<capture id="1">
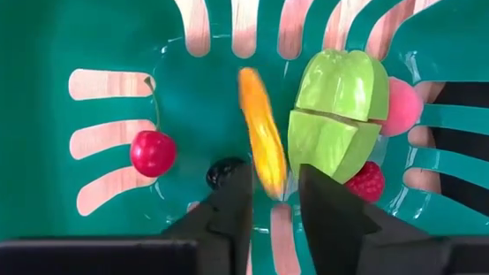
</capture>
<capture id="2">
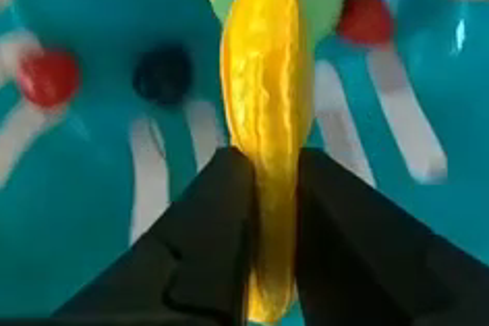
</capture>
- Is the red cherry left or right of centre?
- Left
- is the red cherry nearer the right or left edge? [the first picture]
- Left
